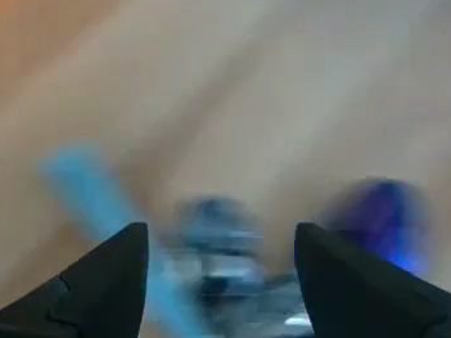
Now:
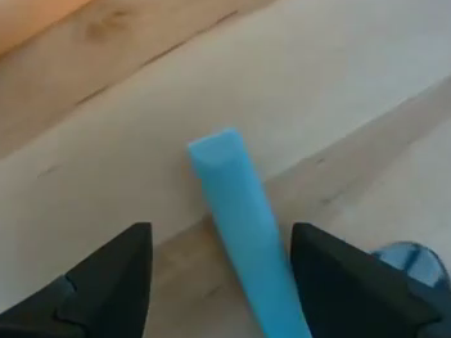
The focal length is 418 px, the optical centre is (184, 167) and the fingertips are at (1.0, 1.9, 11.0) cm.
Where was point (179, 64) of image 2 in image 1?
[17, 105]
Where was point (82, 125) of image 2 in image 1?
out of view
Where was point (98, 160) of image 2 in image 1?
out of view
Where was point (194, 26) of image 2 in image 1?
[22, 72]
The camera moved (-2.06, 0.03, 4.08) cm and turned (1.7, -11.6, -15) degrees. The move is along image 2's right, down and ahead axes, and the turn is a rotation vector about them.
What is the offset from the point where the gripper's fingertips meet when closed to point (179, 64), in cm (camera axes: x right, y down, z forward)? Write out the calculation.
Match in image 1: (17, 105)
Lens distortion: small
Without the rotation = (17, 105) rotated by (-1.7, 11.6, 15) degrees = (127, 92)
Disparity in x = 127 − 179 = -52 px
Pixels from centre = 127 − 184 = -57 px
Depth = (focal length × move right − pixels from centre × move ahead) ÷ disparity = (418 × (-2.06) − (-57) × 4.08) ÷ (-52) = (-861.08 − (-232.56)) ÷ (-52) = -628.52 ÷ (-52) = 12.1 cm
Right of the camera = (x − centre x) × depth ÷ focal length = (179 − 184) × 12.1 ÷ 418 = -0.1 cm
Down from the camera = (y − centre y) × depth ÷ focal length = (64 − 167) × 12.1 ÷ 418 = -3.0 cm
Offset = (right, down, depth) − fingertips = (-0.1, -3.0, 12.1) − (1.0, 1.9, 11.0) = (-1.1, -4.9, 1.1) cm
If I closed now, would that point be between the fingertips? no
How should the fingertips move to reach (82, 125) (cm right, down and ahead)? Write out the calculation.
Match in image 1: out of view, so can't triangulate
Depth by eye ≈ 11.8 cm
Right of the camera = (x − centre x) × depth ÷ focal length = (82 − 184) × 11.8 ÷ 418 = -2.9 cm
Down from the camera = (y − centre y) × depth ÷ focal length = (125 − 167) × 11.8 ÷ 418 = -1.2 cm
Offset = (right, down, depth) − fingertips = (-2.9, -1.2, 11.8) − (1.0, 1.9, 11.0) = (-3.9, -3.1, 0.8) cm
If I closed now, would that point be between the fingertips? no
